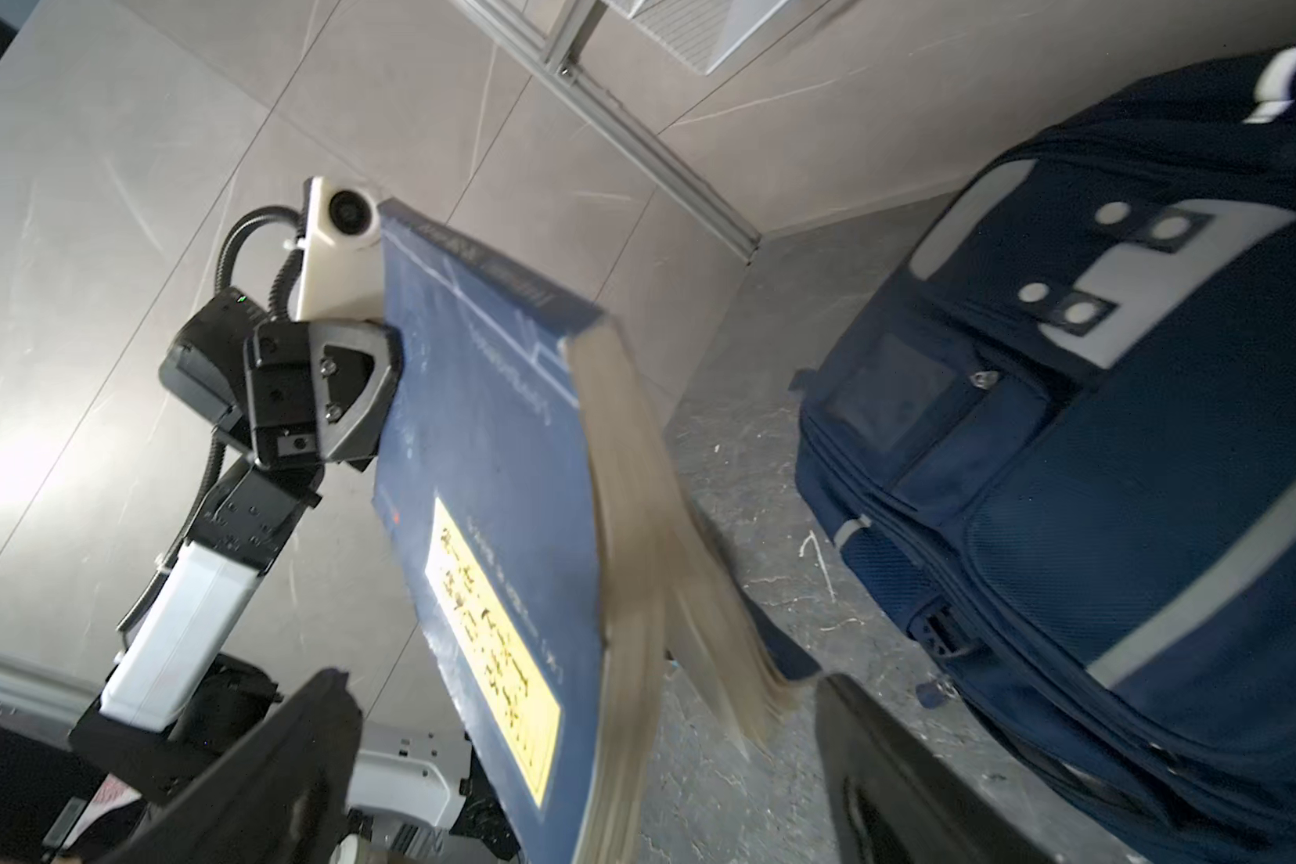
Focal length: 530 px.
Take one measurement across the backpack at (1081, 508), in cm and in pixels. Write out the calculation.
Real size ≈ 42.1 cm
Opposite edges: (1081, 113), (1081, 808)
Size in pixels = 808 − 113 = 695 px
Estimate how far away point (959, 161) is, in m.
0.550
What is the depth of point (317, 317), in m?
0.267
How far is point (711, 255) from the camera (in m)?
0.903
